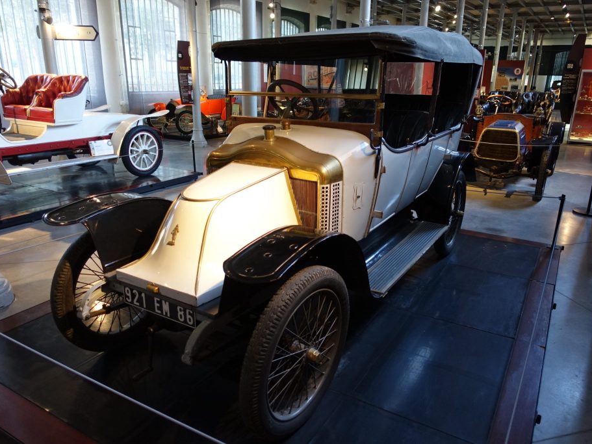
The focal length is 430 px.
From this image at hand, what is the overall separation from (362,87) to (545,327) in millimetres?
2033

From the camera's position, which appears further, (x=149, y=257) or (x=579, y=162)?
(x=579, y=162)

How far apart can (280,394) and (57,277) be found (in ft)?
4.22

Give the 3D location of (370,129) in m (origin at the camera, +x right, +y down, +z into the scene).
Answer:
(0.46, -0.57, 2.68)

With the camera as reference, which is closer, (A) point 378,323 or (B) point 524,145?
(A) point 378,323

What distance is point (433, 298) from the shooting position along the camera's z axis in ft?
10.6

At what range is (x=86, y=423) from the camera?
203 cm

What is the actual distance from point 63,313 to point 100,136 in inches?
202

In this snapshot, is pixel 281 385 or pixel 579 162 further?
pixel 579 162

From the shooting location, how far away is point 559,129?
27.2ft

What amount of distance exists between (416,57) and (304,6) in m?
17.7

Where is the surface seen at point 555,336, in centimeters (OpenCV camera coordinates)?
(170, 75, 282)

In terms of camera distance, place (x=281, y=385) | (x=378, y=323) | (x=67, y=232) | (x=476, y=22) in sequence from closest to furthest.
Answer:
(x=281, y=385)
(x=378, y=323)
(x=67, y=232)
(x=476, y=22)

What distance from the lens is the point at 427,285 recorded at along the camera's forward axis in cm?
344

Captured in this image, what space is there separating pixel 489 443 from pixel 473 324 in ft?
3.53

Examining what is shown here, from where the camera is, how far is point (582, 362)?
8.38 feet

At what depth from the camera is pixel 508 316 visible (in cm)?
296

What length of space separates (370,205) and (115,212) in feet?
5.07

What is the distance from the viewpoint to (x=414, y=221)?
12.7ft

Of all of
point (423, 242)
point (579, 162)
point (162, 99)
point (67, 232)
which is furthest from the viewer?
point (162, 99)

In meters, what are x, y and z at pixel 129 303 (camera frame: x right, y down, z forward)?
(-0.80, 0.39, 2.11)

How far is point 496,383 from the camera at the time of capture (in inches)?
90.3

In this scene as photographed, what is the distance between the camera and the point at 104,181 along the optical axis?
6719 millimetres
